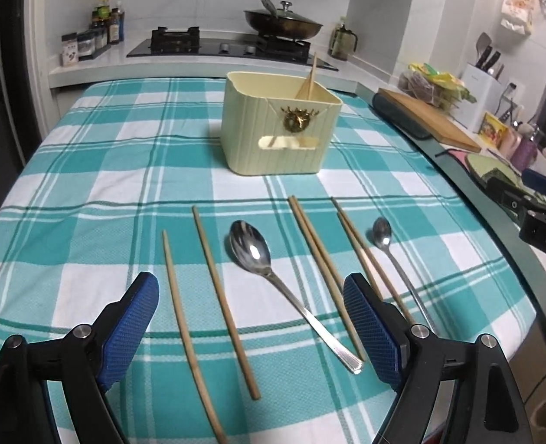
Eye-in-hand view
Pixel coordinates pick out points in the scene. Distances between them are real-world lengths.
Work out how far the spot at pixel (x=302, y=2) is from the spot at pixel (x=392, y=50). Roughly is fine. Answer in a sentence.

The distance separating the spot at pixel (x=302, y=2) and the spot at pixel (x=392, y=50) is roughly 21 inches.

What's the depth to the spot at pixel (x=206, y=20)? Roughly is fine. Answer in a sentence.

As far as I can tell, the spot at pixel (x=206, y=20) is 39 inches from the camera.

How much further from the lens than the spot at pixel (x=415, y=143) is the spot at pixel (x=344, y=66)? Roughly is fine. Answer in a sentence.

The extra depth of the spot at pixel (x=344, y=66) over the spot at pixel (x=415, y=143) is 14 inches.

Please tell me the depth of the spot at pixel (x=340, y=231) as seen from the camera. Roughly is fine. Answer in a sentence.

From where the picture was taken, the spot at pixel (x=340, y=231) is about 14 inches away.

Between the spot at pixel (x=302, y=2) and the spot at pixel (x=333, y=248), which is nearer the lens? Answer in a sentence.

Between the spot at pixel (x=333, y=248) and the spot at pixel (x=302, y=2), the one that comes first in depth is the spot at pixel (x=333, y=248).

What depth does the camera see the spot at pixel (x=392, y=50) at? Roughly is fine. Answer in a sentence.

The range from the camera to the spot at pixel (x=392, y=50) is 35 inches.

